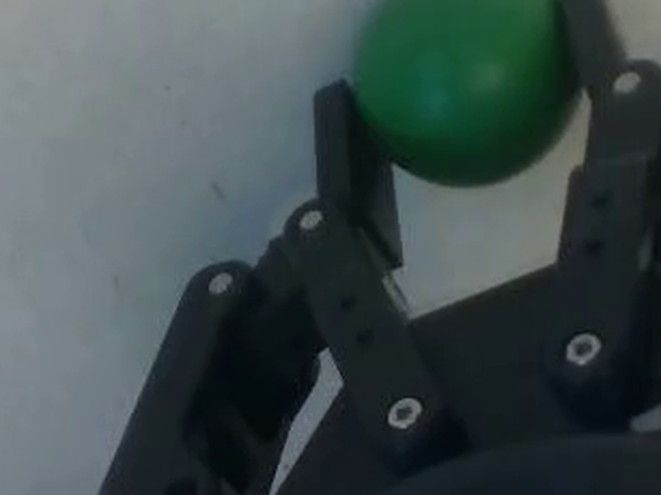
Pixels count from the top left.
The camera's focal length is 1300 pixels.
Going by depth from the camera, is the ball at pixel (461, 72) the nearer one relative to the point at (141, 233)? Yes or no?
yes
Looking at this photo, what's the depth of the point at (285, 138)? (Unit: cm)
28.2
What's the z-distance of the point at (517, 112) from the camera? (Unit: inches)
8.7
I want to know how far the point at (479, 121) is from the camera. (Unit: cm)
22.0
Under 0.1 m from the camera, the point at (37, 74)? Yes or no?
no
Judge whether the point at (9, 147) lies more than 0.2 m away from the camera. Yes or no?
yes
